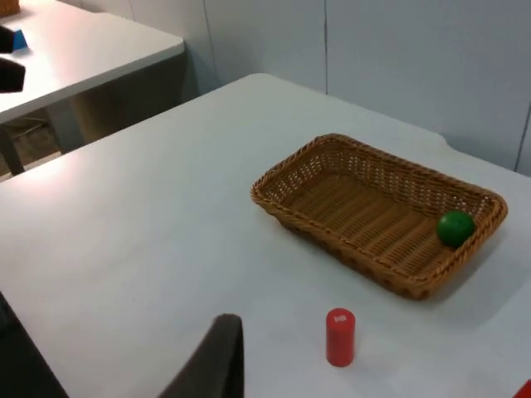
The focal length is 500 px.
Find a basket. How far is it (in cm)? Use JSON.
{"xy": [357, 253], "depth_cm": 58.3}
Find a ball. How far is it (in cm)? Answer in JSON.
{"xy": [455, 228], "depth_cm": 60.8}
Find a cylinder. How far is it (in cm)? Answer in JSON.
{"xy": [340, 337], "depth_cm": 49.7}
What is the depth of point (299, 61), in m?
1.072
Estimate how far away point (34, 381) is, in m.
0.550
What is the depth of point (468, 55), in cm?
78.5
